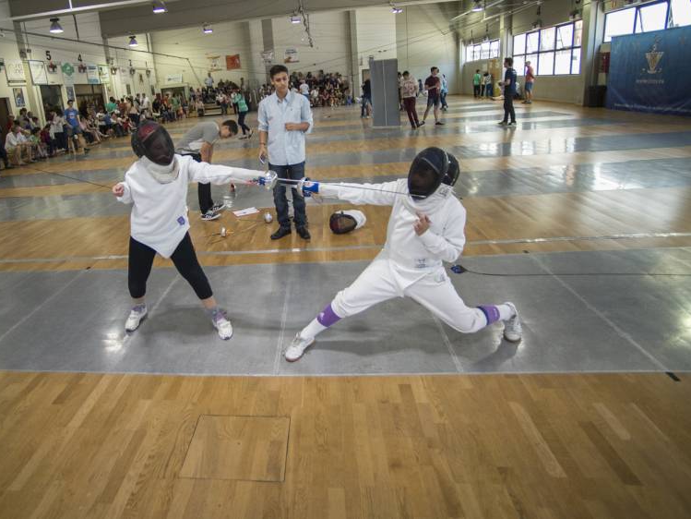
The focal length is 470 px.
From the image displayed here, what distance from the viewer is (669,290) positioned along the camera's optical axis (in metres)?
3.54

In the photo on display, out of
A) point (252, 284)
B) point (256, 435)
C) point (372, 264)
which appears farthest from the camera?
point (252, 284)

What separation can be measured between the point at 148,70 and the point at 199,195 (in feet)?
81.2

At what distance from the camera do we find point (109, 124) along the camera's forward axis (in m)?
17.8

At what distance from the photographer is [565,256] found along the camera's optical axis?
426cm

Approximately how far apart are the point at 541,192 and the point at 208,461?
18.6ft

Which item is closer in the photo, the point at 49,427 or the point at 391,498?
the point at 391,498

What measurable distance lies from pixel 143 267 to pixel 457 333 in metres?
2.22

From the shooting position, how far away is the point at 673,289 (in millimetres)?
3547

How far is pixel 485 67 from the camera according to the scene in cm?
2698

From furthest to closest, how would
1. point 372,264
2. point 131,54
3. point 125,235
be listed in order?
point 131,54 → point 125,235 → point 372,264

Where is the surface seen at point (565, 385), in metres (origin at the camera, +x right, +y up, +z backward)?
(1.22, -0.70, -2.59)

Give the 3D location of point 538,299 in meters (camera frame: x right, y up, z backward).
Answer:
(1.46, -0.30, -3.54)

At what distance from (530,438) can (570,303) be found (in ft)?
5.01

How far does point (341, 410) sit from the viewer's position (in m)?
2.50

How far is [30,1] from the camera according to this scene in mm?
16240

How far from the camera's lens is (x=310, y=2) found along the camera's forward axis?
19.7 m

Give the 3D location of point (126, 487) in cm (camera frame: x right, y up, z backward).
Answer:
(-98, -102, -209)

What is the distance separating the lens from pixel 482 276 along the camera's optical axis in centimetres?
397

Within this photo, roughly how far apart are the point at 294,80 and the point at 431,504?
27.2 meters

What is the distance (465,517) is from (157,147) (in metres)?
2.56

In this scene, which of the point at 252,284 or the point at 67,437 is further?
the point at 252,284
